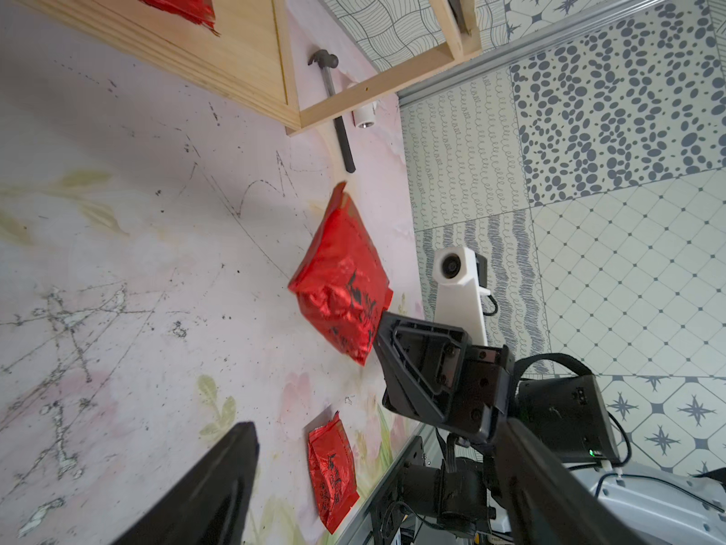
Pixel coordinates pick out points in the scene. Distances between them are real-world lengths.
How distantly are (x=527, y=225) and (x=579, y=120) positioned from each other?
0.229 m

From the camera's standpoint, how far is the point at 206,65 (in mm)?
264

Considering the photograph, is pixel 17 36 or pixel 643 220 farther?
pixel 643 220

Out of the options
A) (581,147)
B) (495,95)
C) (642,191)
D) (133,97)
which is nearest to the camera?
(133,97)

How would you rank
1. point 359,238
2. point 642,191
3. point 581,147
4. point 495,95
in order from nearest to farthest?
1. point 359,238
2. point 642,191
3. point 581,147
4. point 495,95

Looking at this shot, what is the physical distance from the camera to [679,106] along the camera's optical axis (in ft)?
1.790

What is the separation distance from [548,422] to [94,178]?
0.368 meters

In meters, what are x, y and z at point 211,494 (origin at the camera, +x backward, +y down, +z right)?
(-0.073, 0.048, -0.035)

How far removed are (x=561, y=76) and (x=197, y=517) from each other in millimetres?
871

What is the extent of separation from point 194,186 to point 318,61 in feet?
0.980

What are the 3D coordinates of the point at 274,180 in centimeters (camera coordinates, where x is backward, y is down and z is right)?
(-35.1, -9.8, -10.0)

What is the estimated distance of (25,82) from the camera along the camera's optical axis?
184 mm

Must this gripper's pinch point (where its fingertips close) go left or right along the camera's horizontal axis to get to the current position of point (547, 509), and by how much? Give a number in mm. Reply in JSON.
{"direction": "right", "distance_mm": 38}

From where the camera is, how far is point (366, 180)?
0.549 metres

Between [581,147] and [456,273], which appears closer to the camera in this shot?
[456,273]

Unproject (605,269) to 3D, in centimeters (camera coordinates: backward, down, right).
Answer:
(-61.2, -0.6, 50.5)

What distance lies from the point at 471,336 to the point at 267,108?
0.291 m

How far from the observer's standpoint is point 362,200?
527 millimetres

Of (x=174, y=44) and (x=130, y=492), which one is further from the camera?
(x=174, y=44)

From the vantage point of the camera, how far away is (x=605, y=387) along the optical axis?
620 millimetres

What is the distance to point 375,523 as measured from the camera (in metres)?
0.433

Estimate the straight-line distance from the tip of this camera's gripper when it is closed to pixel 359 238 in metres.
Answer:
0.084

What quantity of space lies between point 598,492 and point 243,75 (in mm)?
515

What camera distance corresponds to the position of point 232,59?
0.949 feet

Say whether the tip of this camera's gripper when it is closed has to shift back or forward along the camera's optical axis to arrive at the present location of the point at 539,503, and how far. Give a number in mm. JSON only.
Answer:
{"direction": "back", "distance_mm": 24}

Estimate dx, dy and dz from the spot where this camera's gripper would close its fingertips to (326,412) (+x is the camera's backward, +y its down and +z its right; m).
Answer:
(-0.286, 0.112, -0.049)

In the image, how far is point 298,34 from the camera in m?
0.420
